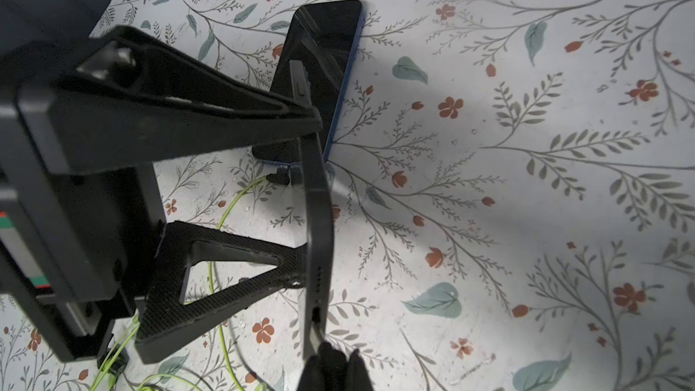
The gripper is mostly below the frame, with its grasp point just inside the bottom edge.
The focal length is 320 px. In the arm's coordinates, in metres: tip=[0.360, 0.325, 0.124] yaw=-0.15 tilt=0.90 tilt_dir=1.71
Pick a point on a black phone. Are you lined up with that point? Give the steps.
Black phone: pixel (326, 26)
Where the gripper would land if lowered vertically: (340, 377)
Gap right in the picture ≈ -0.046 m
Gap up in the picture ≈ 0.242 m
Picture right, in the arm's axes = (cos(yaw), sin(yaw)) = (cos(-0.15), sin(-0.15)) = (0.989, -0.149)
Picture up, in the arm's axes = (-sin(yaw), cos(yaw)) = (0.149, 0.989)
Move = gap right × picture right + gap up × picture up = -0.046 × (0.989, -0.149) + 0.242 × (0.149, 0.989) = (-0.009, 0.246) m
Goal = tip + move = (0.360, 0.325) + (-0.009, 0.246) = (0.351, 0.571) m
Length of the move = √((-0.009)² + 0.246²) = 0.246 m
Lined up (within 0.02 m)? 0.246 ≥ 0.02, so no
